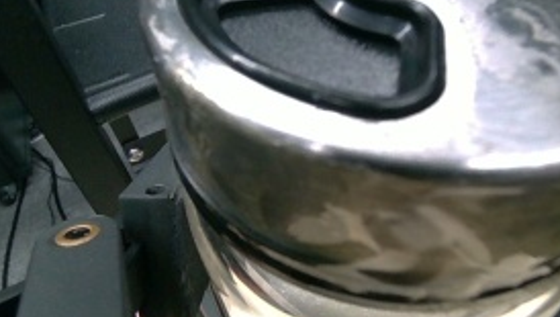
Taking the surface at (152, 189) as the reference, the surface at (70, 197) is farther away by one thousand four hundred ten millimetres.
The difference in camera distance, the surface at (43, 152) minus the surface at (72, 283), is one thousand six hundred twenty-three millimetres.
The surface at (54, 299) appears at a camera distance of sixty-two millimetres.
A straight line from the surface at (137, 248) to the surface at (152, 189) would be ten millimetres long.
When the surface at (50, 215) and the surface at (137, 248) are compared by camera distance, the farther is the surface at (50, 215).
